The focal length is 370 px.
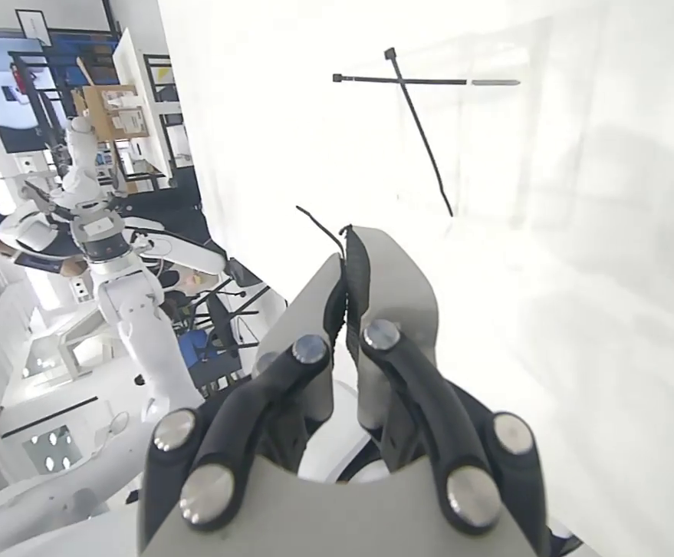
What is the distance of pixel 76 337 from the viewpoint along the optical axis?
5380mm

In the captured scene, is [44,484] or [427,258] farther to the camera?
[44,484]

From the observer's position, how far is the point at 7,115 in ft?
14.201

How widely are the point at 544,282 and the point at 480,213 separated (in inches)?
2.01

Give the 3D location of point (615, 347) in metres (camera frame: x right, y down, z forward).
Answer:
(0.132, 0.032, 0.159)

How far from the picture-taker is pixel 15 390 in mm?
5164

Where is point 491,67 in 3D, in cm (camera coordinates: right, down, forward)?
(7.9, -10.6, 16.5)

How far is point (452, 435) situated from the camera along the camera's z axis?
6.6 centimetres

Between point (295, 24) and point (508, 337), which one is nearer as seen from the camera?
point (508, 337)

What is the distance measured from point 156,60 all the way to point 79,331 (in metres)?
4.558

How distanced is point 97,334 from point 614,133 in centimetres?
650.9

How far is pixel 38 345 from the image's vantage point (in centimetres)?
541.2

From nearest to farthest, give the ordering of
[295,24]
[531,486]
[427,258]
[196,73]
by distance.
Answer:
1. [531,486]
2. [427,258]
3. [295,24]
4. [196,73]

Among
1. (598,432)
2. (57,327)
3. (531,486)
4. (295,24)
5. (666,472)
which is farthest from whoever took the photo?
(57,327)

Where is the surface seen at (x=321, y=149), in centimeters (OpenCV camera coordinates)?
(-1.1, -12.1, 31.8)

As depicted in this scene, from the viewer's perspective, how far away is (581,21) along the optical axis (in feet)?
0.425

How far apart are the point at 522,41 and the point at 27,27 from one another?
6.247m

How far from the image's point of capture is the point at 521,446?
0.066m

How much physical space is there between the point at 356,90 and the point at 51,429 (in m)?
6.783

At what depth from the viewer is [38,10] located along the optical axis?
4.160m

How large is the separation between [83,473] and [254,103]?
0.690m

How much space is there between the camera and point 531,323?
19.1 cm

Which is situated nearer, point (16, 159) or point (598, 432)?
point (598, 432)
